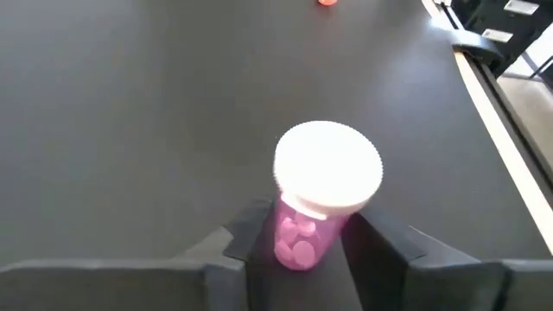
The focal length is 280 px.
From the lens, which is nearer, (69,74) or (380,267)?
(380,267)

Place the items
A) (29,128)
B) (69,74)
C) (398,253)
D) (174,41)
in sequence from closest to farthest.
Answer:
(398,253) → (29,128) → (69,74) → (174,41)

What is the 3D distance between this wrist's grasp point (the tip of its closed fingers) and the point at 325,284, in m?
0.03

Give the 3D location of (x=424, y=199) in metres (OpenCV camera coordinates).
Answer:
(0.076, 0.022, 0.145)

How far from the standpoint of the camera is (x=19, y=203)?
113 mm

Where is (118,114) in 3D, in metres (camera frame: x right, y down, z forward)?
(-0.085, -0.023, 0.148)

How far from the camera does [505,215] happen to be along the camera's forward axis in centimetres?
14.7

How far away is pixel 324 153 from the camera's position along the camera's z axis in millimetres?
71

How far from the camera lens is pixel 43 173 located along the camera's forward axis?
0.400ft

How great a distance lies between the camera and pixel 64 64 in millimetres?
165

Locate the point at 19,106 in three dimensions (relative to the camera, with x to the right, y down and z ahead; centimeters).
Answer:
(-13.2, -2.6, 14.1)

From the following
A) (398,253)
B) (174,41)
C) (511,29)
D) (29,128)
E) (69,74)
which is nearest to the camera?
(398,253)

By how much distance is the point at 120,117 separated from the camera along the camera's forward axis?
0.483 ft

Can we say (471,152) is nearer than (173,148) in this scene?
No

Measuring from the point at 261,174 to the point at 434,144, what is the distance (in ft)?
0.36

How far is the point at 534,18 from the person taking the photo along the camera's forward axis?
40.0cm

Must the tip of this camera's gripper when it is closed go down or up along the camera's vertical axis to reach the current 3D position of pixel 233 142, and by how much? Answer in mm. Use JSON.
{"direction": "up", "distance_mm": 27}

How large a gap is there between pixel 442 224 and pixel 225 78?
149mm

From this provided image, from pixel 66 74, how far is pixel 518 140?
287mm

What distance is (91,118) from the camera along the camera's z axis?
0.14 meters

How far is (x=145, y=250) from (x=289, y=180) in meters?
0.08

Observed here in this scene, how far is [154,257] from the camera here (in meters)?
0.11

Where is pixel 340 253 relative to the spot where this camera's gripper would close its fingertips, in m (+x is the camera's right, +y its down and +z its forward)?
(0.016, 0.022, 0.011)

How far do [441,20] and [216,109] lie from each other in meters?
0.26

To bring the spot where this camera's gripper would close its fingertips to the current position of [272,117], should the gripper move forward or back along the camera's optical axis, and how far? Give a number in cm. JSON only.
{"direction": "forward", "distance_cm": 5.5}

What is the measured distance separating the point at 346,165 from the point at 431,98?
0.17 meters

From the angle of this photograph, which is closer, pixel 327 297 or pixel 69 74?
pixel 327 297
